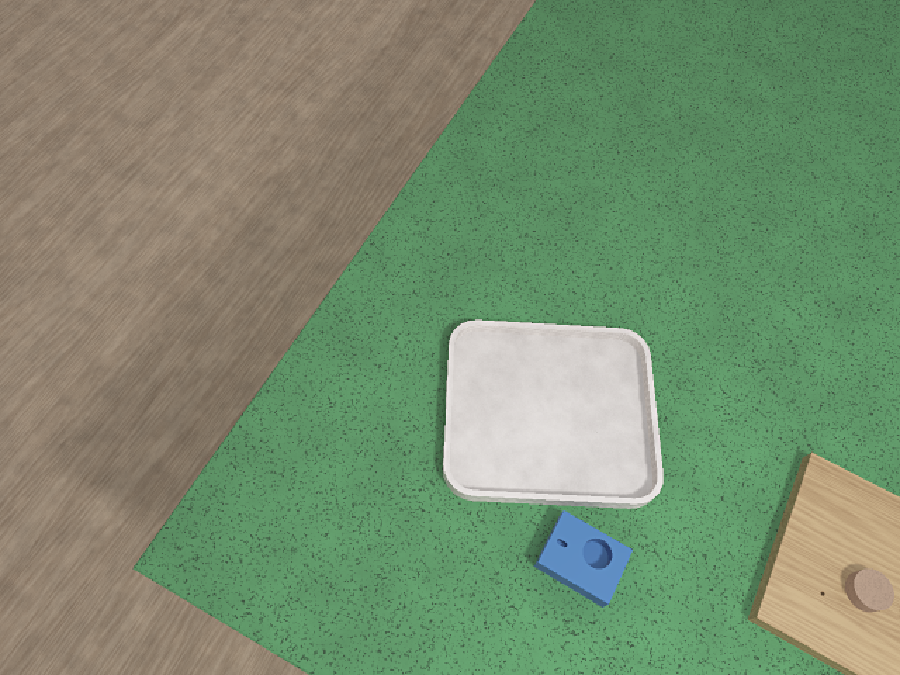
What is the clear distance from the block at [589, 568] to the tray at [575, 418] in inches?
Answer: 0.4
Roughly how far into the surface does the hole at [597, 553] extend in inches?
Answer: 0.7
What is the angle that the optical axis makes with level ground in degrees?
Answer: 63
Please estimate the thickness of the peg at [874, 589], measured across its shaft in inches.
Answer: 1.5
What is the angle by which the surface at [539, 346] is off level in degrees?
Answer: 0
